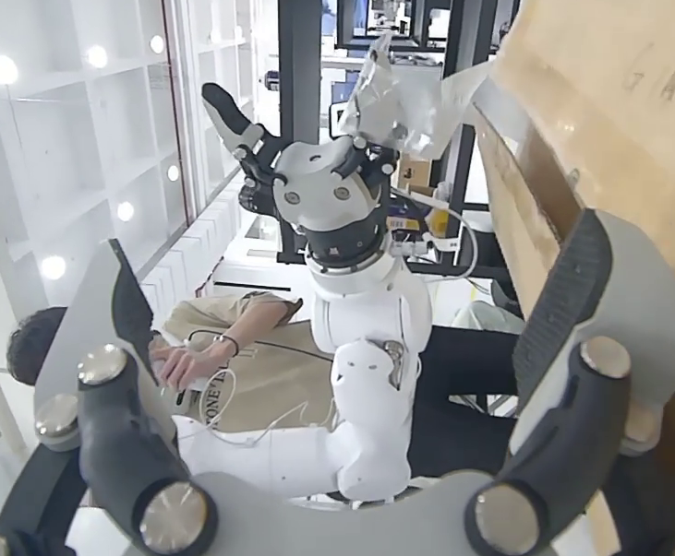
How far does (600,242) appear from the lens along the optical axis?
0.083 metres

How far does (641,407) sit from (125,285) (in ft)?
0.342

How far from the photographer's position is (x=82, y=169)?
4142mm

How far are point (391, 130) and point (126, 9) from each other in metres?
5.230

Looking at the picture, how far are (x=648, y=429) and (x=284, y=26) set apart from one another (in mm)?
773

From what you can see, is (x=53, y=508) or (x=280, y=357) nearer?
(x=53, y=508)

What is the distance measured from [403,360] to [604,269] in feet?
1.134

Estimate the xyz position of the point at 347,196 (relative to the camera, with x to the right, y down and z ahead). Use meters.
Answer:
(0.006, -0.054, 0.309)

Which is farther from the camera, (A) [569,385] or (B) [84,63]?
(B) [84,63]

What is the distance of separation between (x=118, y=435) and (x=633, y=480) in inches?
3.27

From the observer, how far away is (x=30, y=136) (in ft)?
11.655

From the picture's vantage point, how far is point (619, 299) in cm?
7.6

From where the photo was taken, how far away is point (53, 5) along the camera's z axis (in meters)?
3.473

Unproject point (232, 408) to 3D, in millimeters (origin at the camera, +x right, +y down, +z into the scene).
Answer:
(-189, 235, 879)

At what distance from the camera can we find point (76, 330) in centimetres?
9.3

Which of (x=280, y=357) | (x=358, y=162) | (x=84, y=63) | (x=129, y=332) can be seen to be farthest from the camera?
(x=84, y=63)

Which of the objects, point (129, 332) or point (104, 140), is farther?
point (104, 140)

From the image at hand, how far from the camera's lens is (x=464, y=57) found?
2.672ft

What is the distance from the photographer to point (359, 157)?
11.42 inches

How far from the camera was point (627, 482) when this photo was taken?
3.08 inches

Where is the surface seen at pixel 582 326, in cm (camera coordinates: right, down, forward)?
(4.1, 0.9, 7.5)

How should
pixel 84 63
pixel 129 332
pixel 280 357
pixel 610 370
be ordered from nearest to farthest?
pixel 610 370
pixel 129 332
pixel 280 357
pixel 84 63
